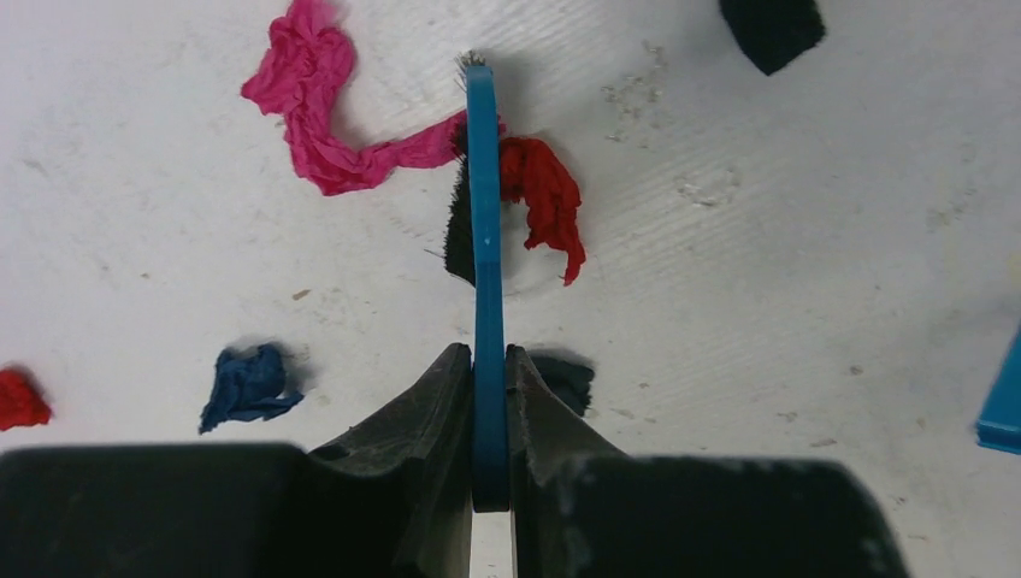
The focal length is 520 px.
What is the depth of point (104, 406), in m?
0.362
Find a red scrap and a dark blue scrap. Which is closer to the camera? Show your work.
Red scrap: pixel (537, 181), depth ~ 21.3 cm
Dark blue scrap: pixel (249, 385), depth ~ 28.3 cm
Compare the depths: 21.3 < 28.3
Closer to the camera: red scrap
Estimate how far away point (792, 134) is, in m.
0.195
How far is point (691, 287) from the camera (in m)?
0.232
